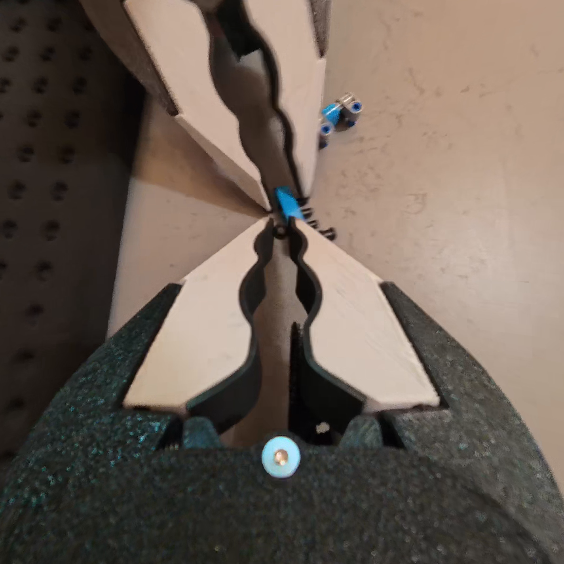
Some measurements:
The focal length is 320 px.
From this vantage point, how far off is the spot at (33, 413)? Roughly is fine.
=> 16 centimetres
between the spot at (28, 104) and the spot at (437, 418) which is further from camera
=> The spot at (28, 104)
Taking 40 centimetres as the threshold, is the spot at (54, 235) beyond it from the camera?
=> No
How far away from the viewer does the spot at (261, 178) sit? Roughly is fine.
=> 15 centimetres
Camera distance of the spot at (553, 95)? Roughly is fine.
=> 17 centimetres
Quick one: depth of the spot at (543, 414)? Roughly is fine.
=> 16 centimetres
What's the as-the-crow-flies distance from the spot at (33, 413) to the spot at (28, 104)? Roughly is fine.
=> 17 centimetres
